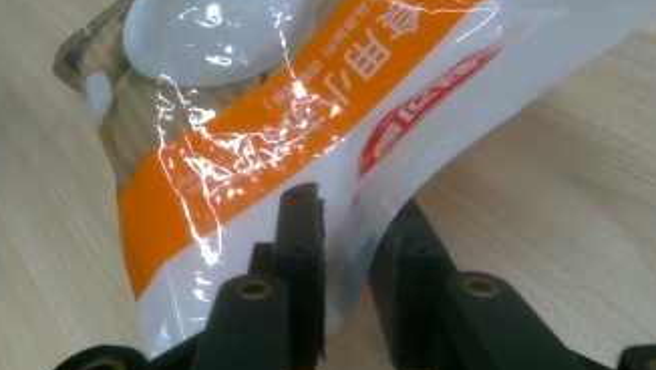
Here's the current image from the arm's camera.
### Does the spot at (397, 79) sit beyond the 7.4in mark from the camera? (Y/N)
N.

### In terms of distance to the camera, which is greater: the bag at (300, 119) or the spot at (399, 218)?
The bag at (300, 119).

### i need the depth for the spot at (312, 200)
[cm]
9.5cm.

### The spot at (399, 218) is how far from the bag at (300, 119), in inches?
2.5in.

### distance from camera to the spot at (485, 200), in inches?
5.2in.

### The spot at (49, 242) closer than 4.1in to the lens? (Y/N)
N.

